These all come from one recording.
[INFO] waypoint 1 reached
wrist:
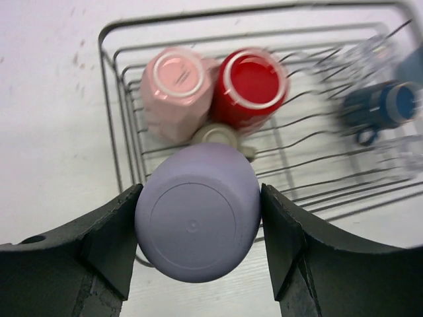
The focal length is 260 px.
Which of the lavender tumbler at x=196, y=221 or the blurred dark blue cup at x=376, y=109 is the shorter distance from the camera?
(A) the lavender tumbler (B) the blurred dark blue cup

A

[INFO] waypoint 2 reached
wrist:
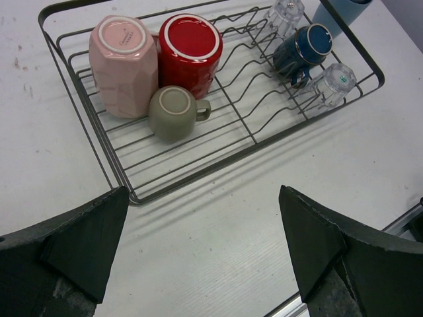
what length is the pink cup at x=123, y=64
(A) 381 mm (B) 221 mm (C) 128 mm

C

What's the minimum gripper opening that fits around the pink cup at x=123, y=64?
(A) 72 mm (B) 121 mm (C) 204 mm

A

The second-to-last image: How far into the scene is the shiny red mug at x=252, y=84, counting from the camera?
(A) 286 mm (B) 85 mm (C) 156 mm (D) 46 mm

A

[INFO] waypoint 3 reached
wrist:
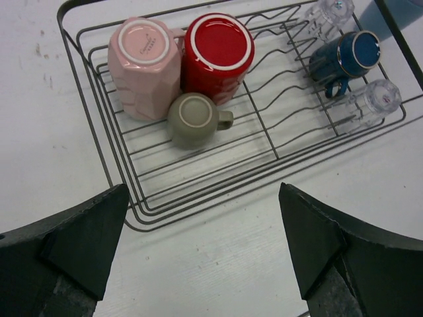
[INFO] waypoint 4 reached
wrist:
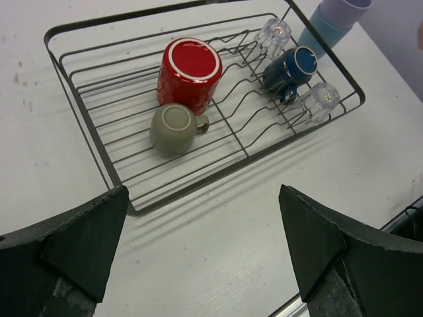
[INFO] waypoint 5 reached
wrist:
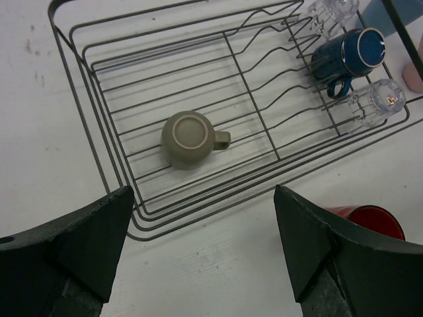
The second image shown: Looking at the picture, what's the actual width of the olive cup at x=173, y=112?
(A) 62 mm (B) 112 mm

A

